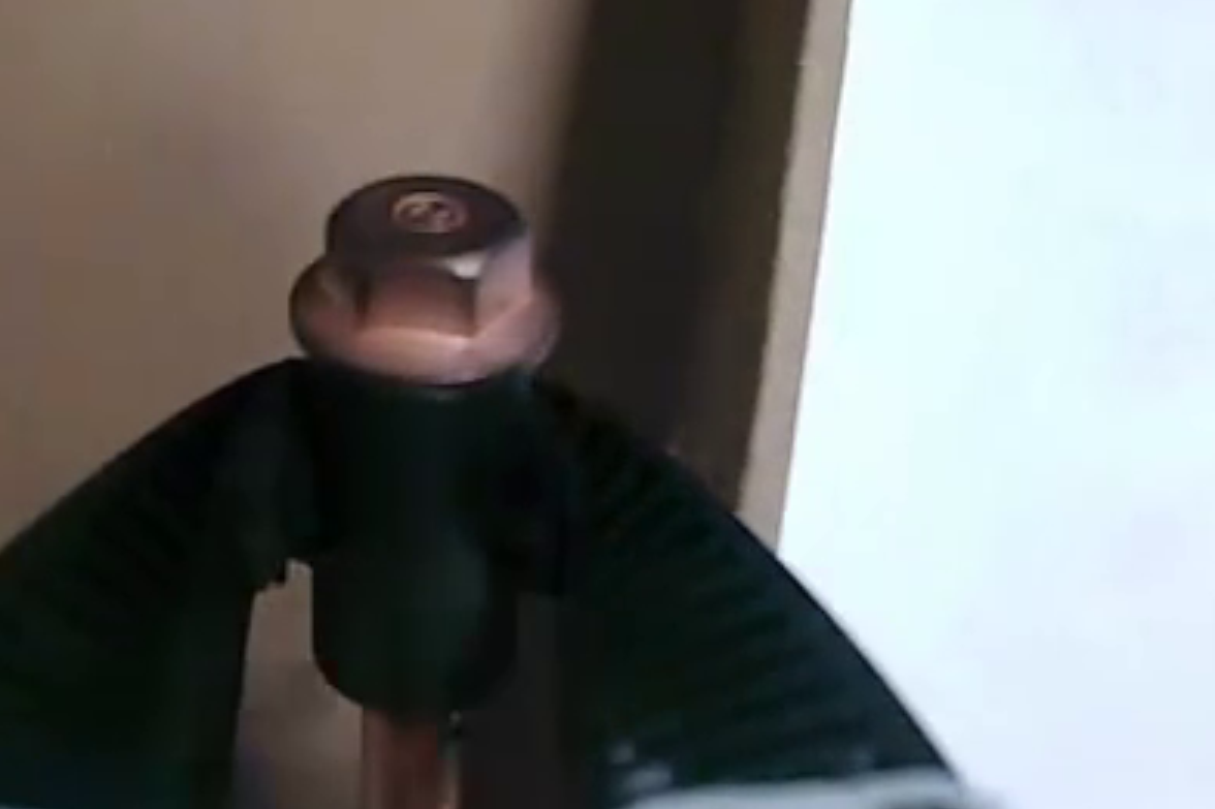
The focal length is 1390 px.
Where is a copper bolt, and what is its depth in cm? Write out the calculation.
Pixel: (407, 754)
Opposite edges: (364, 807), (457, 807)
Size in the image = 457 − 364 = 93 px
Actual size ≈ 1.0 cm
Distance from the camera = focal length × actual size ÷ size in the image = 1390 × 1.0 ÷ 93 = 14.9 cm
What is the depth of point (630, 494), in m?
0.118
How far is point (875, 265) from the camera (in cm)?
20.0
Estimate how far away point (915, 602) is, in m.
0.186
